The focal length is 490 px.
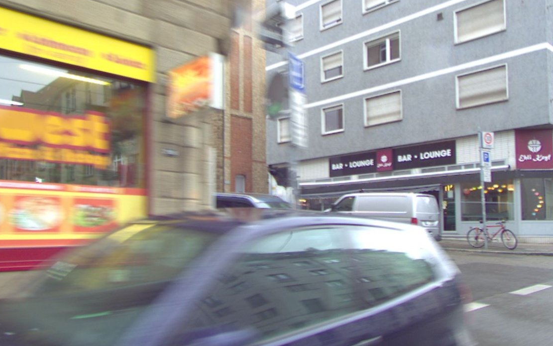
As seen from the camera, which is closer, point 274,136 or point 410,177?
point 410,177

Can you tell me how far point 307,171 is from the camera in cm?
2784

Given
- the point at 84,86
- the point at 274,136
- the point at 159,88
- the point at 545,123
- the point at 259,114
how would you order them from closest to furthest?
1. the point at 159,88
2. the point at 84,86
3. the point at 545,123
4. the point at 274,136
5. the point at 259,114

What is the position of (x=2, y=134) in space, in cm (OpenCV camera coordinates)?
(-333, -45, 573)

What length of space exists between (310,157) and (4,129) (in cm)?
2255

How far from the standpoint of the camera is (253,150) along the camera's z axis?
3568 cm

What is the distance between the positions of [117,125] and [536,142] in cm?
1805

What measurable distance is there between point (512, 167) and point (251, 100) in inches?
779

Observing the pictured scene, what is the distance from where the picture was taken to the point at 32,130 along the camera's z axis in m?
6.03

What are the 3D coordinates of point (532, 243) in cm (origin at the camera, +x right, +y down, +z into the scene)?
(930, 249, 1898)

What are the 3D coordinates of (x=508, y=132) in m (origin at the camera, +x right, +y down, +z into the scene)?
(9.10, -1.50, 20.65)

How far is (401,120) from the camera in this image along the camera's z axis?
2373 centimetres

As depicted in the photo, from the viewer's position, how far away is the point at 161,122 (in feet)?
23.3

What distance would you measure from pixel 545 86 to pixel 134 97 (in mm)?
17332

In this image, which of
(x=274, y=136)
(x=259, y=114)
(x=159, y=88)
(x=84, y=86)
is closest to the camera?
(x=159, y=88)

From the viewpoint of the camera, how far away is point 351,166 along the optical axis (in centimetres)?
2575

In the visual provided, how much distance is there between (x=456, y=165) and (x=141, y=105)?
57.5 ft

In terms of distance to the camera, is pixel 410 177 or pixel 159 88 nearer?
pixel 159 88

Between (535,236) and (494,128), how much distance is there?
432 centimetres

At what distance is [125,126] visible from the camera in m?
7.34

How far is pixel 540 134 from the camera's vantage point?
20.4m

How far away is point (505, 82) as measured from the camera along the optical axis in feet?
68.3

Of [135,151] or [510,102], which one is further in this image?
[510,102]
